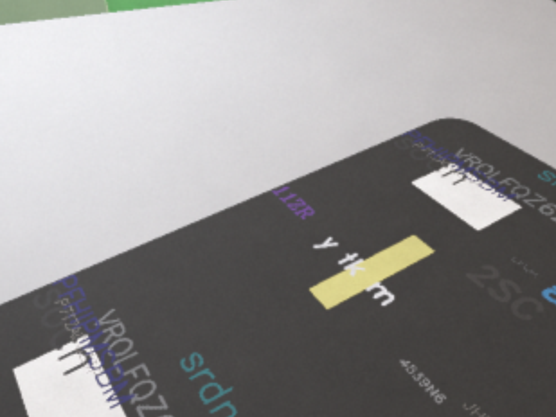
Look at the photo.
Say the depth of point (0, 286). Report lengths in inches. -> ~11.0 in.
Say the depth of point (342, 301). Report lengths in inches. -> ~10.3 in.
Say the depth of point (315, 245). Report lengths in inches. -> ~11.4 in.
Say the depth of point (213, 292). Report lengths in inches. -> ~10.6 in.
